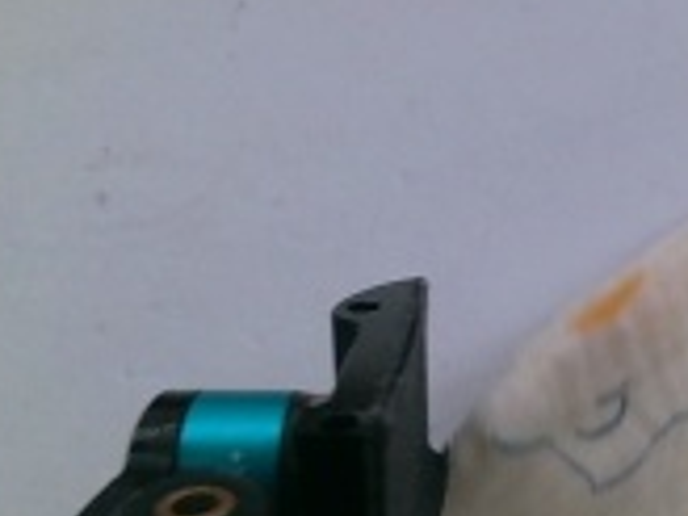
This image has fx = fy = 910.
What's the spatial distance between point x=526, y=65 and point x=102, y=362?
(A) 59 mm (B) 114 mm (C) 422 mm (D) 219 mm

B

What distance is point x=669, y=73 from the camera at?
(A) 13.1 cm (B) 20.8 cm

B

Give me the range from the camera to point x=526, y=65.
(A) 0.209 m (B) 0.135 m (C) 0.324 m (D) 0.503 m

A

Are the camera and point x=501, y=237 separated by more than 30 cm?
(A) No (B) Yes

A

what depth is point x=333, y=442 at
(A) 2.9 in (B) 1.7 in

A

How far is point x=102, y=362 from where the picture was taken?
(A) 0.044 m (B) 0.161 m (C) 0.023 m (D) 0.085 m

B

